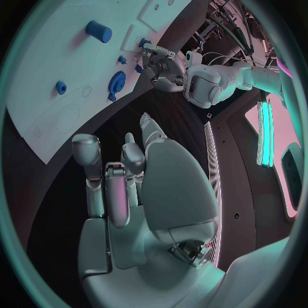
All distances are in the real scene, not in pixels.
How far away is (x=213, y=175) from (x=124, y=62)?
1.683m

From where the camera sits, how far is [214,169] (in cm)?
133.1

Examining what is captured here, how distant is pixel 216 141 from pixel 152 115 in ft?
5.461

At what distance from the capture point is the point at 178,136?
111.5 cm

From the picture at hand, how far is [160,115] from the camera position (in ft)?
3.303

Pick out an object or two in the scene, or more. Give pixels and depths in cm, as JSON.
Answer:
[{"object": "gear", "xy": [117, 81], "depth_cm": 19.2}]

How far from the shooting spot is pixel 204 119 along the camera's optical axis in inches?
94.17

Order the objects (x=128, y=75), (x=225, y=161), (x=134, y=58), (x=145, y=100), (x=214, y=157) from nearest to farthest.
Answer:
(x=134, y=58), (x=128, y=75), (x=145, y=100), (x=225, y=161), (x=214, y=157)

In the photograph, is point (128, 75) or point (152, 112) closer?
point (128, 75)

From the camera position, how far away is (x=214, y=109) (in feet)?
7.107

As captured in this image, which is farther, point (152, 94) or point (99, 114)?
point (152, 94)

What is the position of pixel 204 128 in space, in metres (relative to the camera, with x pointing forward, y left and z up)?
(2.347, -1.667, 0.640)

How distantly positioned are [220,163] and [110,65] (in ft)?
5.886

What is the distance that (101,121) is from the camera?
0.306 m

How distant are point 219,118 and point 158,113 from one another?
7.190 feet

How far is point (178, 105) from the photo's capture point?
153.8cm

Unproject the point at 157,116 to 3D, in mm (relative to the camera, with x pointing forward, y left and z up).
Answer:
(967, -78, 346)

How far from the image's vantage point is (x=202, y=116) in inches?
93.84
